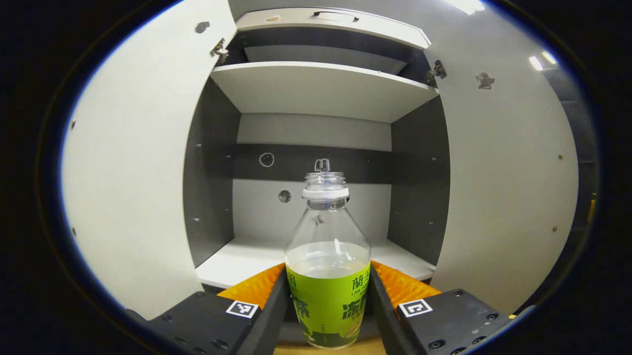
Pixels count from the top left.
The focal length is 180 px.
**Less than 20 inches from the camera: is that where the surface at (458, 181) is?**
Yes

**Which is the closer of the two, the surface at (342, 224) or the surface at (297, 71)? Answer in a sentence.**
Comparing how far the surface at (342, 224) and the surface at (297, 71) are from the camera, the nearer is the surface at (342, 224).

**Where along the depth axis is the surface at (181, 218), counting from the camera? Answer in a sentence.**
The image puts the surface at (181, 218) at a depth of 8.6 inches.

